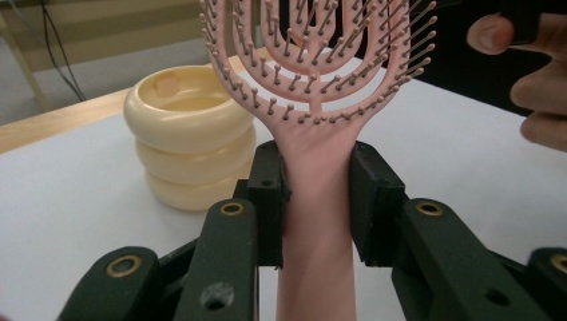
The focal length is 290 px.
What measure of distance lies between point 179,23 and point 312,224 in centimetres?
170.0

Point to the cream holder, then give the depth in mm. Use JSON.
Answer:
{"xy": [190, 134], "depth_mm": 204}

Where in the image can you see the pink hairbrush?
(314,74)

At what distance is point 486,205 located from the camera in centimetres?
28.6

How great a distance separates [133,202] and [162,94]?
102mm

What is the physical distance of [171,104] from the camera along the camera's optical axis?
0.261 metres

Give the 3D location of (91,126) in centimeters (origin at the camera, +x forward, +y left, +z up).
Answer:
(35.1, 23.4, 4.2)

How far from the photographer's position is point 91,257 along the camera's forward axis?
22.3 cm

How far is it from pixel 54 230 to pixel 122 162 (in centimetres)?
8.9

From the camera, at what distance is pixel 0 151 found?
0.323 metres

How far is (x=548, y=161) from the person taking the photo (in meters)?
0.344

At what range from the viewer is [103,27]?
4.198ft

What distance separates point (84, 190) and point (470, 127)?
46.2cm

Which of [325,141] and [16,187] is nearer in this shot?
[325,141]

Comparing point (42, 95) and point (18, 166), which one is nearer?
point (18, 166)

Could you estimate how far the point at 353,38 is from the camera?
0.287ft

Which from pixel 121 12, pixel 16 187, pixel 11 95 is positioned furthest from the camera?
pixel 11 95

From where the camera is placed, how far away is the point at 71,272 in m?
0.213

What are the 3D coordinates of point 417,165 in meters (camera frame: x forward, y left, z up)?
(0.328, -0.152, -0.005)
